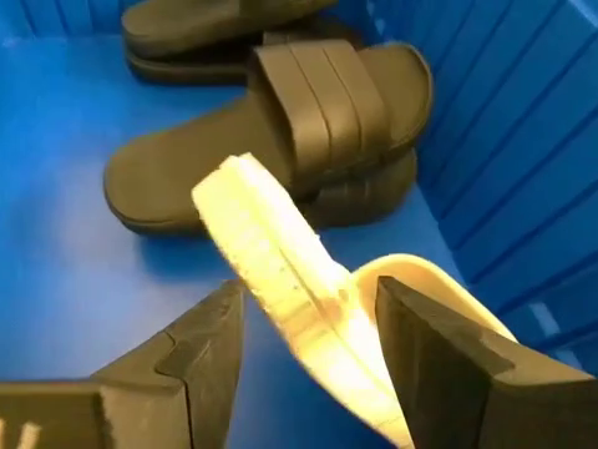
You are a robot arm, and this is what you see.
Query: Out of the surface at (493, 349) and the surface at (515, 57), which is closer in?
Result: the surface at (493, 349)
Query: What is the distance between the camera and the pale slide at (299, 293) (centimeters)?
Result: 13.5 cm
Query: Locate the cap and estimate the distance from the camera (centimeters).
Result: not in the image
